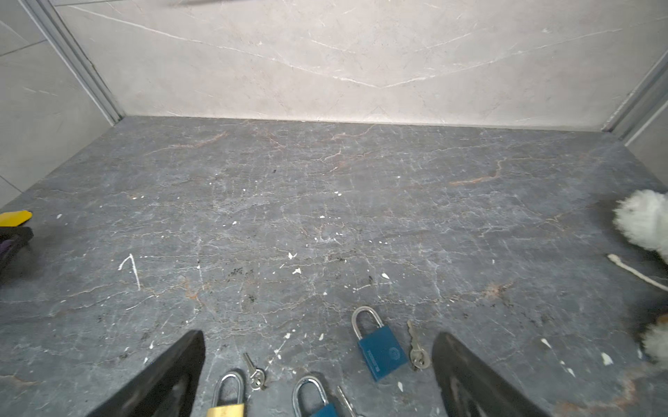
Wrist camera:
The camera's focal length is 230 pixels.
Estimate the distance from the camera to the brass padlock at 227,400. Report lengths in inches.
around 9 inches

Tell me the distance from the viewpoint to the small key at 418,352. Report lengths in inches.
around 9 inches

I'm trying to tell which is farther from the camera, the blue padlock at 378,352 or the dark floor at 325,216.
the dark floor

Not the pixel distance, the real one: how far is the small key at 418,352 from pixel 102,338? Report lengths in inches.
around 14 inches

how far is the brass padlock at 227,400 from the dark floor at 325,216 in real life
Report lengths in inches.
around 9 inches

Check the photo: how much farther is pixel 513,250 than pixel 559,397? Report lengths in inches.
around 4 inches

